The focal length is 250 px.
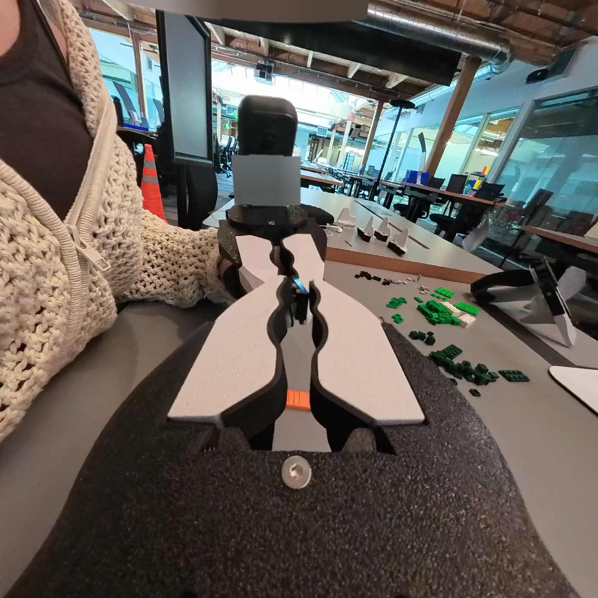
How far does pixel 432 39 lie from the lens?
3463 millimetres

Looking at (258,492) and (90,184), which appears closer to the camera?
(258,492)

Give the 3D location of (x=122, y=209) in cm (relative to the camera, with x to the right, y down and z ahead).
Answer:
(-13.4, -6.8, 19.0)

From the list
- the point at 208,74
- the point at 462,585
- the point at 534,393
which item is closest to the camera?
the point at 462,585

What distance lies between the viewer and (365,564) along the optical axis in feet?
0.128

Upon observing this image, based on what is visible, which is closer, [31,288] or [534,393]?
[31,288]

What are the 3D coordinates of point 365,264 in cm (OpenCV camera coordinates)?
(15.1, -7.9, 56.8)

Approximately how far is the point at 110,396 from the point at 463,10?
5.712 m

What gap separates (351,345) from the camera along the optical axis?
84 mm

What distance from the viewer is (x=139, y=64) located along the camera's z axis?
4868mm

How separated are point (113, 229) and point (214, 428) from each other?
0.183 metres

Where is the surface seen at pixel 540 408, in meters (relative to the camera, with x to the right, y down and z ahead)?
(0.263, 0.119, 0.273)

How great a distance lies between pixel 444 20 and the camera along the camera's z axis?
131.63 inches

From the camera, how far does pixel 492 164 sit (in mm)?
4651

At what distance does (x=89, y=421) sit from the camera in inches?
6.89

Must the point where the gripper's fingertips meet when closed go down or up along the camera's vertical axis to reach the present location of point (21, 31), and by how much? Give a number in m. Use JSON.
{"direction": "up", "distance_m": 0.149}

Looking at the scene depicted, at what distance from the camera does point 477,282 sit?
508 millimetres

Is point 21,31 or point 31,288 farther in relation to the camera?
point 21,31

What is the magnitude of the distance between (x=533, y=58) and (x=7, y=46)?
6.151 metres

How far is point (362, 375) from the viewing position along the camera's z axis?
7.4cm

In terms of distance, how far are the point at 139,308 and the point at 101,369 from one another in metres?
0.094

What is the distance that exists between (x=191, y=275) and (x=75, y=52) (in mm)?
192

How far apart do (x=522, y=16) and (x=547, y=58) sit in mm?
791

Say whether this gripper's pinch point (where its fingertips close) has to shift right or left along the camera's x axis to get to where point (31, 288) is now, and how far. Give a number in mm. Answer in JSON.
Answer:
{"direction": "left", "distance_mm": 128}

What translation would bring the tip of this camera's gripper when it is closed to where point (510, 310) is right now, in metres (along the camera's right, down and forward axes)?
(0.424, 0.032, 0.360)

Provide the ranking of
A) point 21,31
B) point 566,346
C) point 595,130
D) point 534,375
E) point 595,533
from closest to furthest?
point 21,31
point 595,533
point 534,375
point 566,346
point 595,130

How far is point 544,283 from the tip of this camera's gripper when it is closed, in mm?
498
